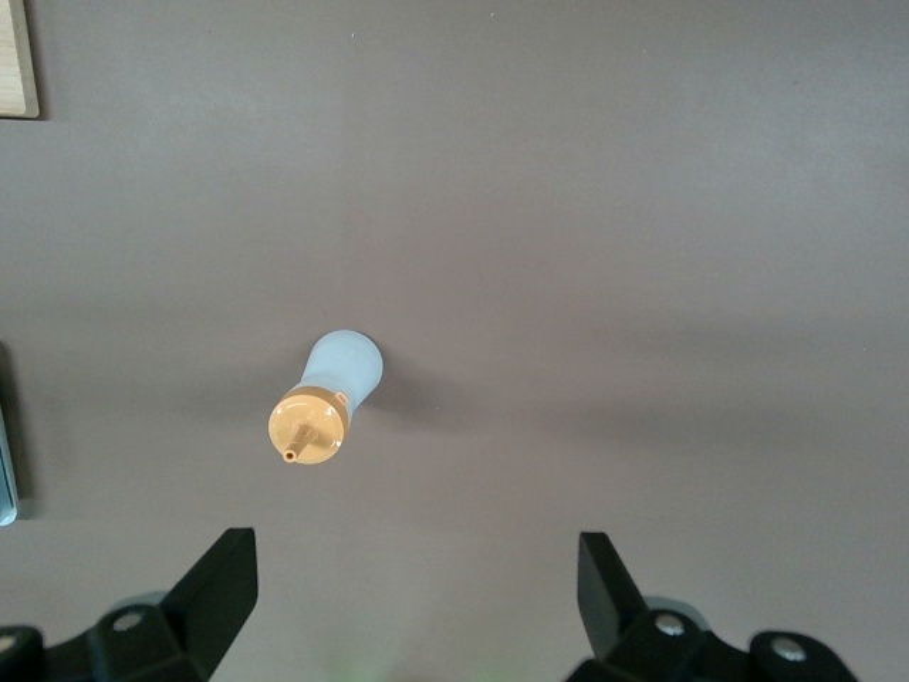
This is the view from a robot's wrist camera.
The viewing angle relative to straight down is 15°.
